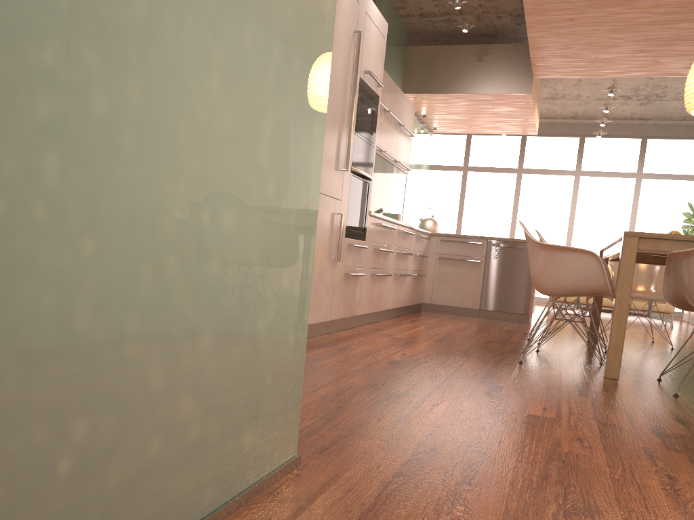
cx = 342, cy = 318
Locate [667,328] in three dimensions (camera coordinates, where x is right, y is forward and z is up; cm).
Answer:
(421, 775, -14)

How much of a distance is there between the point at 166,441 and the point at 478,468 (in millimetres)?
933

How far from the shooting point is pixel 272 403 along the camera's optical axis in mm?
1327

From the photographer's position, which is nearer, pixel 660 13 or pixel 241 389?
pixel 241 389

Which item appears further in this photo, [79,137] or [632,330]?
[632,330]

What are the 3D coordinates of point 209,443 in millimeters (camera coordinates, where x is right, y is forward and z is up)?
(-244, 1093, -229)

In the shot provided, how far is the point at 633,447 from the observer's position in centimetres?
196

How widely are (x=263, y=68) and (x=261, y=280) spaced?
401mm

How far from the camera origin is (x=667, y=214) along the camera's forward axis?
10460mm

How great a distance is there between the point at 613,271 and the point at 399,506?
4.71 meters

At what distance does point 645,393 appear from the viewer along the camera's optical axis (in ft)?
9.69

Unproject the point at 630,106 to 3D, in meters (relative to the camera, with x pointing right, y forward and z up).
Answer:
(4.70, 9.75, 3.45)

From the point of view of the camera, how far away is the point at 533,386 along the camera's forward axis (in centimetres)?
287

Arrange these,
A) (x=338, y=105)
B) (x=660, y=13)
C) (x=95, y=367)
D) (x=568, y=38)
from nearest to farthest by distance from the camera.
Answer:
(x=95, y=367) → (x=338, y=105) → (x=660, y=13) → (x=568, y=38)

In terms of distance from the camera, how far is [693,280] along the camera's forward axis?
2.98 meters

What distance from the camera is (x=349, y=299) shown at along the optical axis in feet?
14.4

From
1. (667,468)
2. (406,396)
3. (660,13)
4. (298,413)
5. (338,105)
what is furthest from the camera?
(660,13)

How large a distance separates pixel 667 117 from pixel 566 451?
10363mm

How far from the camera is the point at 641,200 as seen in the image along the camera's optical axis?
34.7ft

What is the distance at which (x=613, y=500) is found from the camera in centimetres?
147

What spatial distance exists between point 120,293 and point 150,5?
39cm

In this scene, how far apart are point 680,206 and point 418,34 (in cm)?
592

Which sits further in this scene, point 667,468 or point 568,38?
point 568,38
